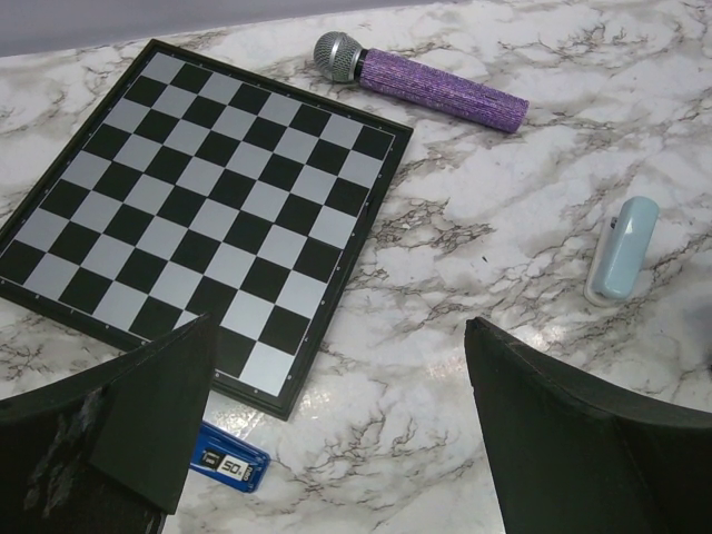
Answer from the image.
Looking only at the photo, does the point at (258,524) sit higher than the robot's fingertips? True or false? false
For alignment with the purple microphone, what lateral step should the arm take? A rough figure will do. 82mm to the right
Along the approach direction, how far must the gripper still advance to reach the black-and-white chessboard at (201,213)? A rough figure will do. 229mm
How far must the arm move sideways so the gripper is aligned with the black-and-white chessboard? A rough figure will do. 144mm to the left
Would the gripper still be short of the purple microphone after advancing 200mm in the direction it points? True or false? true
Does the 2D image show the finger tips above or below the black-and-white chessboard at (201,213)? below
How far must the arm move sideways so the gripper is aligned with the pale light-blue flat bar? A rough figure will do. 249mm to the right
